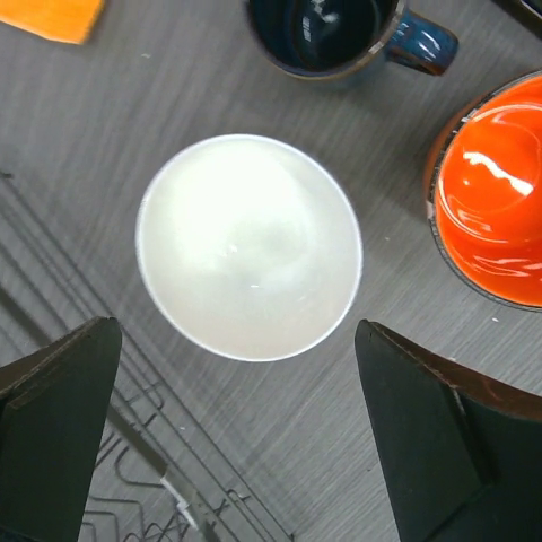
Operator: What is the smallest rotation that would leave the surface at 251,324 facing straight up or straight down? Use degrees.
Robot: approx. 69°
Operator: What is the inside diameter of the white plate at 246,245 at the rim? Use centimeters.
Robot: approx. 10.9 cm
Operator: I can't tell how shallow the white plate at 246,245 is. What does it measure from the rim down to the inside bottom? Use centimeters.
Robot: approx. 5.5 cm
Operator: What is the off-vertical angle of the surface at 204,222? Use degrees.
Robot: approx. 35°
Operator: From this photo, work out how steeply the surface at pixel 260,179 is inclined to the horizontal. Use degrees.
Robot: approx. 54°
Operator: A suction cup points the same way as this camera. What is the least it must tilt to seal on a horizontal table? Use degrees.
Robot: approx. 23°
